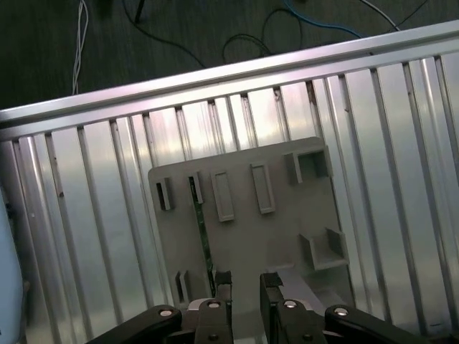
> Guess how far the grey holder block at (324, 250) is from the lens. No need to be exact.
About 329mm.
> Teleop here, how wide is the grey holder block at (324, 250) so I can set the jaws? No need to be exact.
About 44mm.
